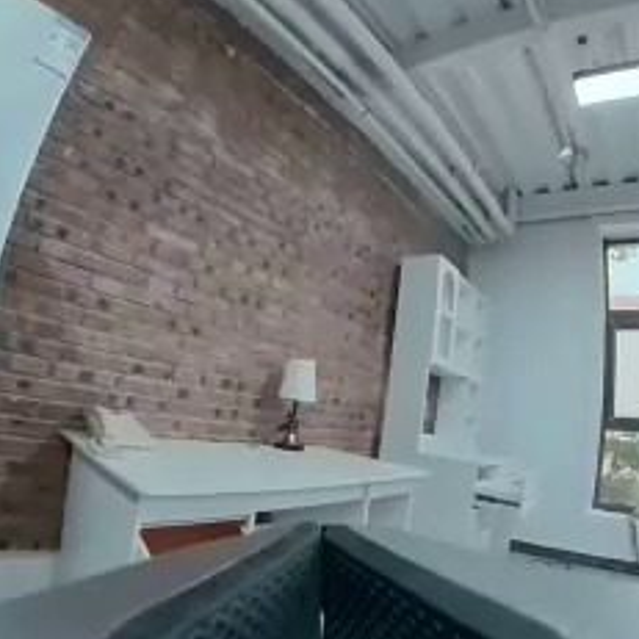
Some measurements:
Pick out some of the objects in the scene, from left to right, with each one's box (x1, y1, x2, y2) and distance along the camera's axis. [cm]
1. white desk: [58, 432, 426, 581]; 85.0 cm
2. table lamp: [274, 360, 315, 451]; 169.0 cm
3. white bookshelf: [382, 254, 490, 545]; 231.8 cm

